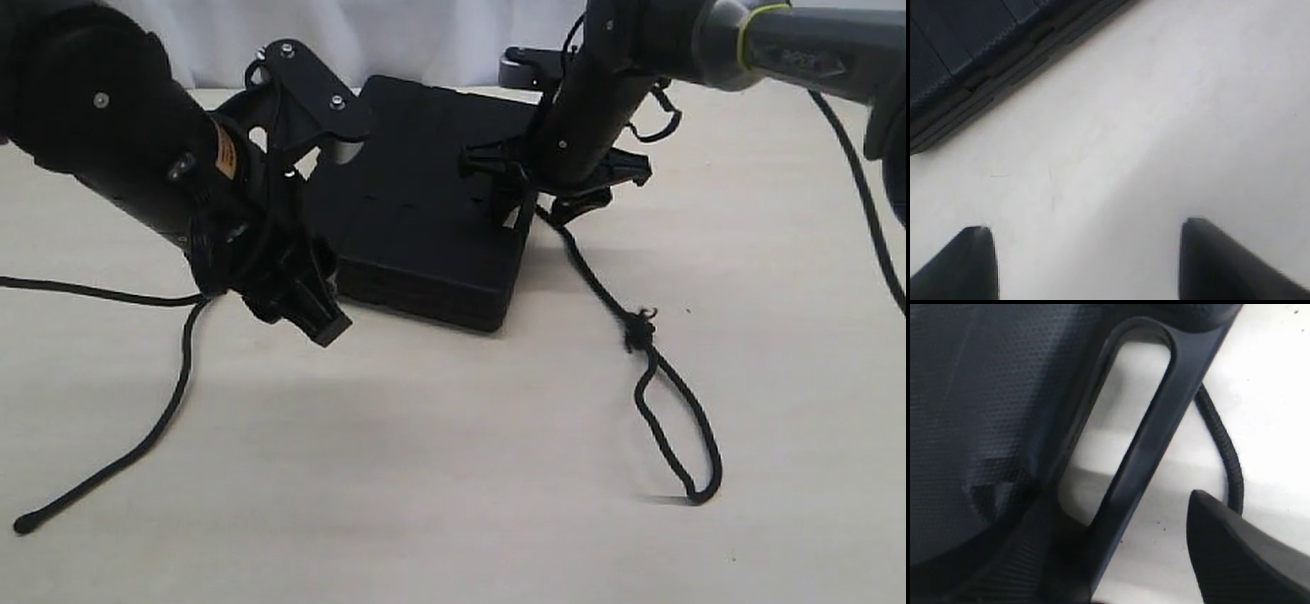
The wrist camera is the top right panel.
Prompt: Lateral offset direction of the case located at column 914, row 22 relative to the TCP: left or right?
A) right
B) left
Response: B

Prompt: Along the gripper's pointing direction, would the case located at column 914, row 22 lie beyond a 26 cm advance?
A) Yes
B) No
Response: B

